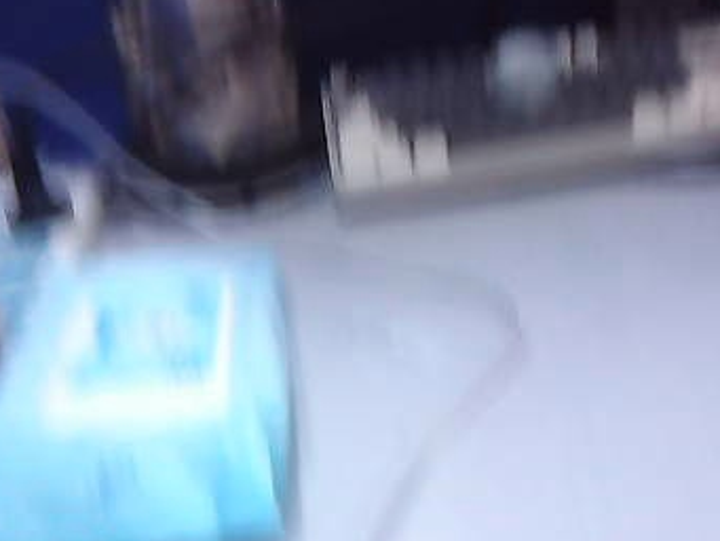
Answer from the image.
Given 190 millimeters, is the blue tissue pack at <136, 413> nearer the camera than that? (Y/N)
N
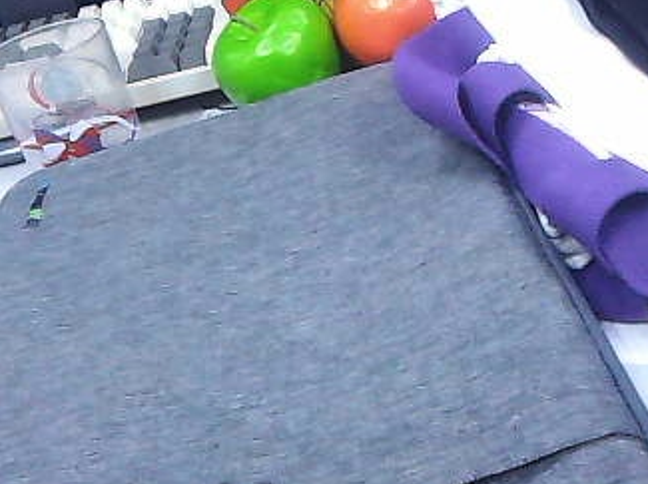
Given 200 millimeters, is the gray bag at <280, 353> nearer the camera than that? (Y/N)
N
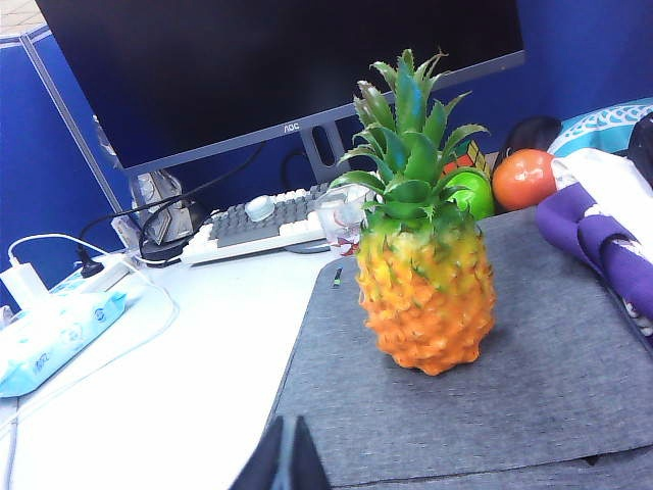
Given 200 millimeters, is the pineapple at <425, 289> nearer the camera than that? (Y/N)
N
